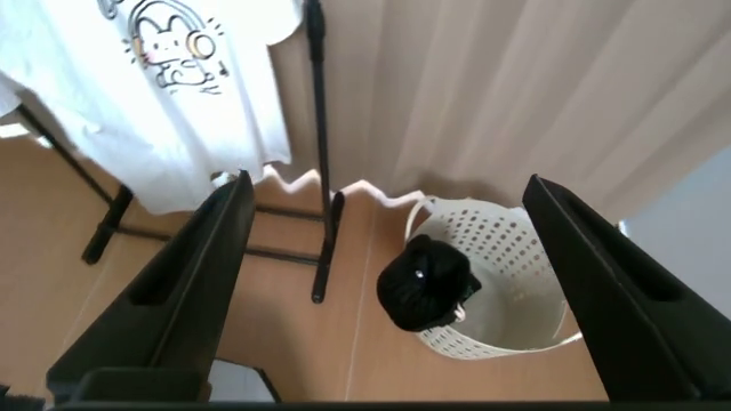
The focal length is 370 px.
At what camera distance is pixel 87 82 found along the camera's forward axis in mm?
585

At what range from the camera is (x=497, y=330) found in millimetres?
1098

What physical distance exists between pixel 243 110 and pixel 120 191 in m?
0.733

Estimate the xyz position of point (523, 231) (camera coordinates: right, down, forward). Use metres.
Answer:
(0.426, 0.073, 0.975)

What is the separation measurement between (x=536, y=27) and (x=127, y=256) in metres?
1.274

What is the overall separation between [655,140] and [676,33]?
0.306m

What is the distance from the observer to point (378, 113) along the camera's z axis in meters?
0.989

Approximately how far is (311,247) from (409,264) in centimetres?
46.4

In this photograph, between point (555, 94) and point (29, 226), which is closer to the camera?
point (555, 94)

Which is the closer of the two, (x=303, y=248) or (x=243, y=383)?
(x=243, y=383)

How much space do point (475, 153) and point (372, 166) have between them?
0.324 m

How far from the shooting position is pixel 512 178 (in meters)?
1.117

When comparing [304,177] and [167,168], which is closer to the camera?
[167,168]

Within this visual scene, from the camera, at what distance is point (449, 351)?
917 mm

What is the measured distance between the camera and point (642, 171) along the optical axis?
99.0 cm

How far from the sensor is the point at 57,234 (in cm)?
117.5

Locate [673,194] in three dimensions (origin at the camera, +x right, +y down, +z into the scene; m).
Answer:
(0.867, -0.024, 1.016)

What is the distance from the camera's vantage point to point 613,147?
3.073ft

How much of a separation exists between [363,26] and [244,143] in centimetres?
38.3

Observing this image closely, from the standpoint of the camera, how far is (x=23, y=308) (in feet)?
3.417

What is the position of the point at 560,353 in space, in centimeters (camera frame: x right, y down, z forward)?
(58.8, 44.7, 108.7)
